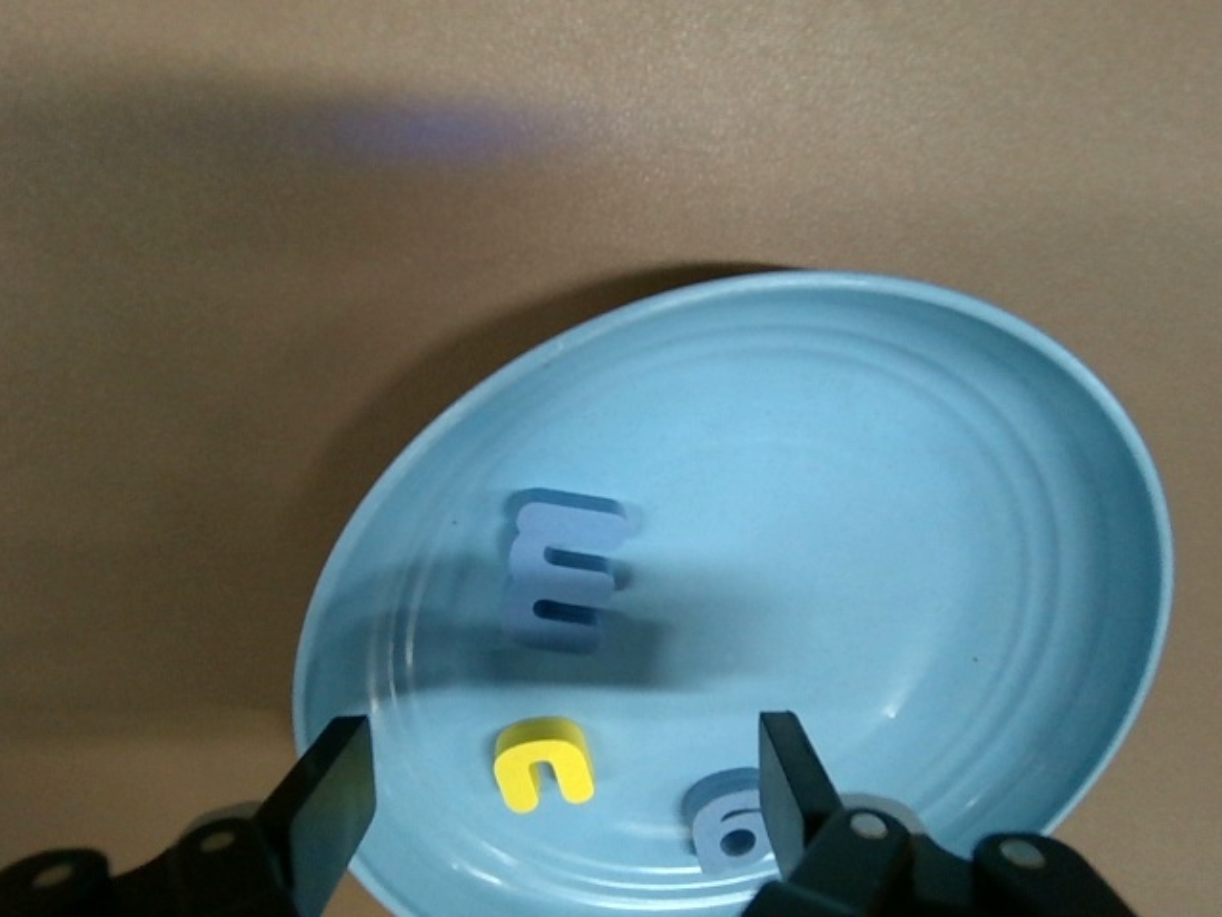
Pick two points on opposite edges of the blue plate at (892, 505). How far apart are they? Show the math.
Physical span: about 18.3 cm
Edges: (295, 708), (1157, 483)
Span in the image = sqrt((1157 - 295)^2 + (708 - 483)^2) = 891 px
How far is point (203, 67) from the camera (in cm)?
12.4
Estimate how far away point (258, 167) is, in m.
0.131
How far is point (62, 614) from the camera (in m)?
0.160
